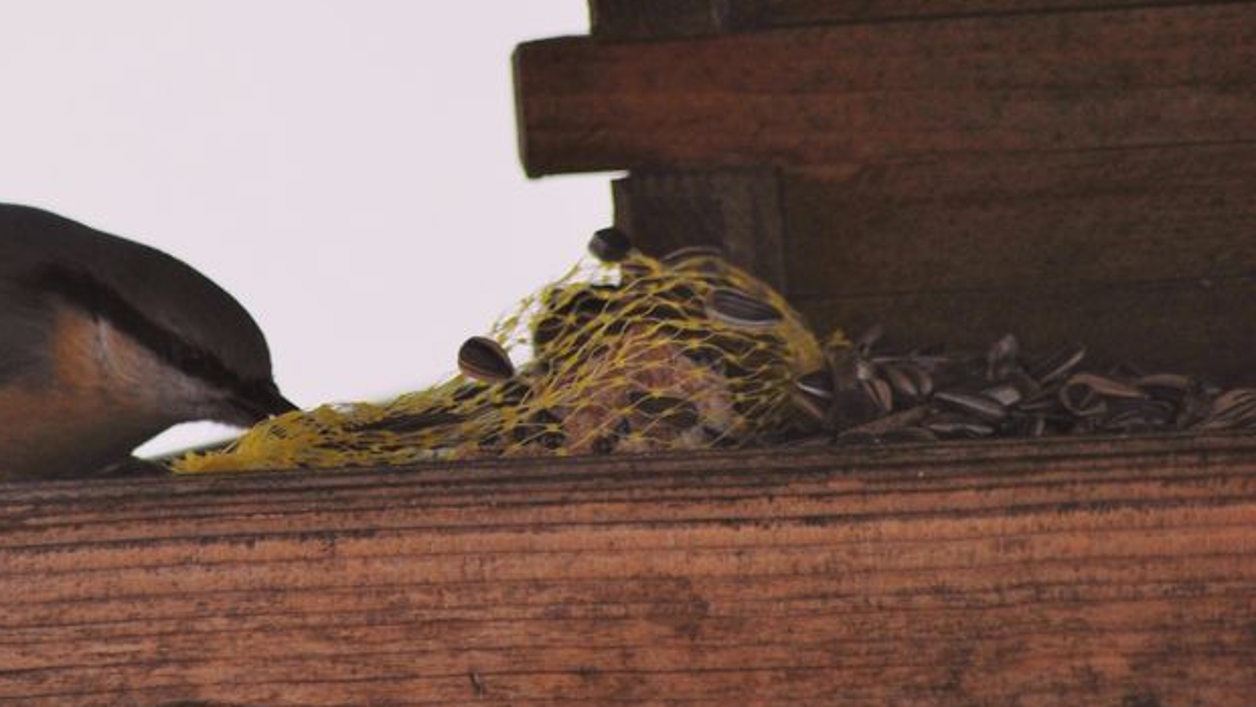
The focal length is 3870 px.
Along the camera's viewing axis, the yellow mesh net at 574,375 is 71.5 cm out.
Tip to tip, the yellow mesh net at 574,375 measures about 11.8 cm.
